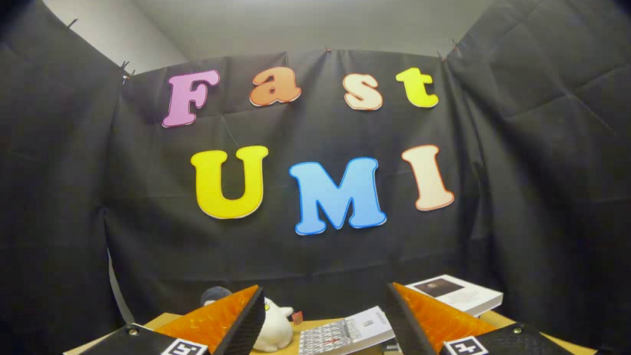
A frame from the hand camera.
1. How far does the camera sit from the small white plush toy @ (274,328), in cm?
Its depth is about 52.9 cm.
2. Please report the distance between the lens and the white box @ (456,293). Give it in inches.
Depth: 19.2 in.
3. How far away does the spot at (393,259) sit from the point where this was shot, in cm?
The depth is 89.0 cm.
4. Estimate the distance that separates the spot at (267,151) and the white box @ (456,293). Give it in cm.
86.5 cm
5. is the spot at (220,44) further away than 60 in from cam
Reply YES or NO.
YES
